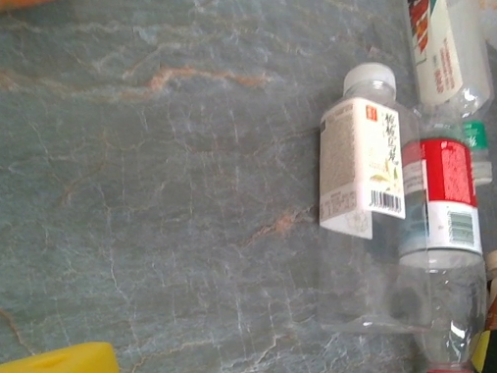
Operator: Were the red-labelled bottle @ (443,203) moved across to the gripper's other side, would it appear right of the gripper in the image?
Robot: No
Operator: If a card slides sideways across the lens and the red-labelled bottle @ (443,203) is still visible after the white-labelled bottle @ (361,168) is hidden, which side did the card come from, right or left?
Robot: Left
